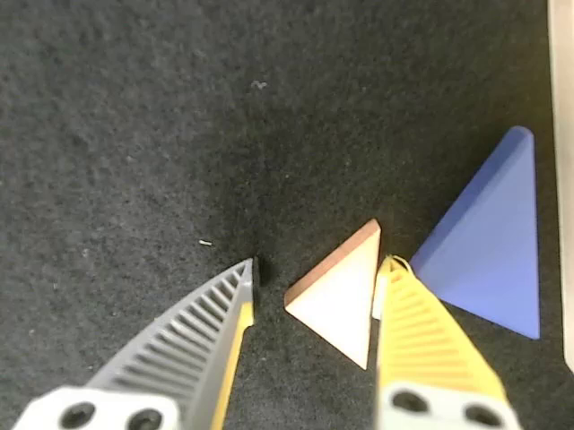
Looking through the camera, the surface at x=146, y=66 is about 90 millimeters away.
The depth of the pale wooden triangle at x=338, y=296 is 115 millimeters.
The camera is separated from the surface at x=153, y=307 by 119 millimeters.
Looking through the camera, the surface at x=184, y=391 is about 79 millimeters away.
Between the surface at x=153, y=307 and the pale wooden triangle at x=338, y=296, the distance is 53 millimeters.
